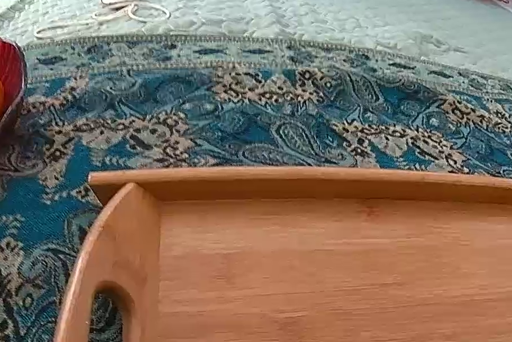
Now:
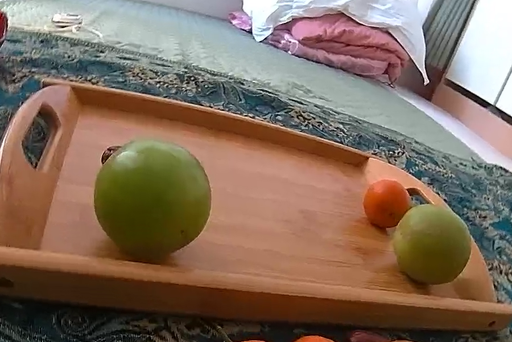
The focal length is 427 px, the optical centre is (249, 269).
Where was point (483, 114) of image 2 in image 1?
out of view
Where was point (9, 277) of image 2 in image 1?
out of view
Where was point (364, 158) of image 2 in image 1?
out of view
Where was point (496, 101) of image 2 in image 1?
out of view
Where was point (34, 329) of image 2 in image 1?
out of view
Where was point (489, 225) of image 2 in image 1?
out of view
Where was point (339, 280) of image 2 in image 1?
out of view
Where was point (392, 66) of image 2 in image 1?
out of view
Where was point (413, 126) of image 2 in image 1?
out of view
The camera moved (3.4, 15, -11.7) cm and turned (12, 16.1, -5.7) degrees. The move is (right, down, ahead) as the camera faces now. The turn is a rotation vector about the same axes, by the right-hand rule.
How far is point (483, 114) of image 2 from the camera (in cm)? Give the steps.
Same point in image 1: out of view, so can't triangulate
Depth ≈ 138.5 cm
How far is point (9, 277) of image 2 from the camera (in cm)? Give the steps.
Same point in image 1: out of view, so can't triangulate
Depth ≈ 15.9 cm
